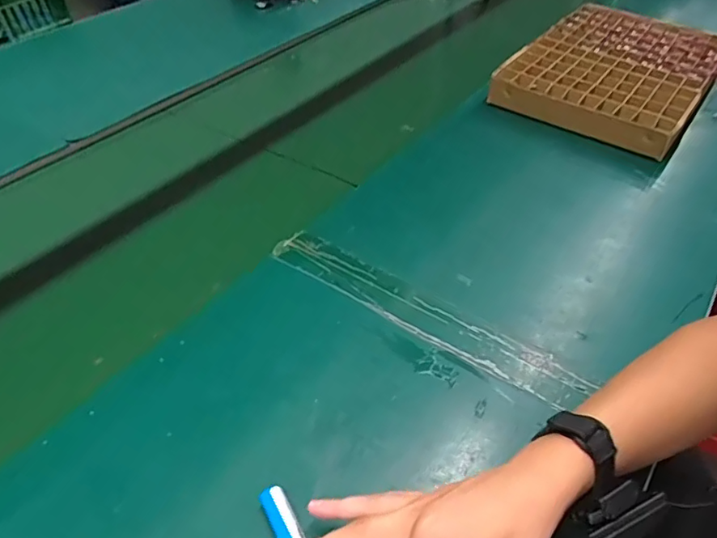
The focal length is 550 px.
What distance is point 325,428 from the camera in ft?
1.56

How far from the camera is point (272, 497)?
41.6cm

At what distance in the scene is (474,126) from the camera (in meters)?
0.82

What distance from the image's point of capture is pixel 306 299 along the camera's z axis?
0.59 meters

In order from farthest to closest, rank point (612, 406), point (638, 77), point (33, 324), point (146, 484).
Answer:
1. point (638, 77)
2. point (33, 324)
3. point (146, 484)
4. point (612, 406)

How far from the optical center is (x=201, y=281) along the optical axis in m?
0.62

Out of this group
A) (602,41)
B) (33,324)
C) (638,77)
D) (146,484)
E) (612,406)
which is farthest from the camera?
(602,41)

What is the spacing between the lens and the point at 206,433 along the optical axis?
1.563ft

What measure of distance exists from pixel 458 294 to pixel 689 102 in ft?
1.69

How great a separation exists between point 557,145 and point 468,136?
0.440 ft

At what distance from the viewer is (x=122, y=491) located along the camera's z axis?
445 millimetres

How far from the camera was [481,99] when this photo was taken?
0.89 meters

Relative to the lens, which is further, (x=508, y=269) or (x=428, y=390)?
(x=508, y=269)

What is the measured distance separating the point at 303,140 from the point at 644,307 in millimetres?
753

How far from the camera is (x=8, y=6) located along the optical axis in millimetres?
1188

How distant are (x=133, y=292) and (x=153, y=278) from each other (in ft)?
0.08

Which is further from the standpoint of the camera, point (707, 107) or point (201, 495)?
point (707, 107)

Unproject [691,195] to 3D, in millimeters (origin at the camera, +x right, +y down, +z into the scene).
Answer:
(435, -96, 691)

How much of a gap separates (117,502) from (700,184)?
75.6 cm

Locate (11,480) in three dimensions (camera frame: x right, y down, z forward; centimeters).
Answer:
(-27.3, 16.8, 45.3)

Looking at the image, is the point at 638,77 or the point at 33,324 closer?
the point at 33,324

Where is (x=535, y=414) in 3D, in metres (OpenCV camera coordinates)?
(0.160, 0.132, 0.480)

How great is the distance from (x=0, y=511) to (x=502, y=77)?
2.620 ft
